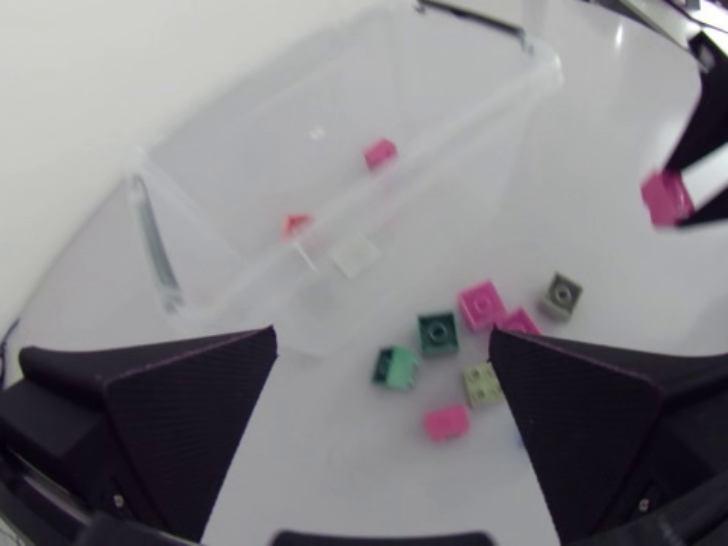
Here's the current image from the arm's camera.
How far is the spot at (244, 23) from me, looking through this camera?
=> 47.2 cm.
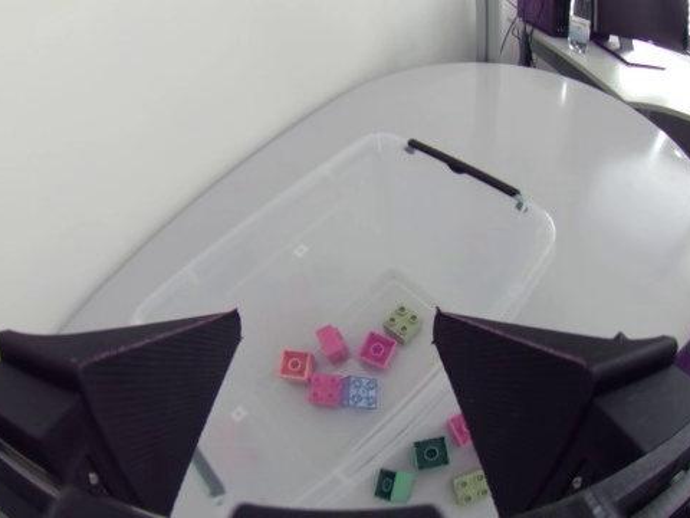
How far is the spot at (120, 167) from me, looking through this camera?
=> 42.7 cm.
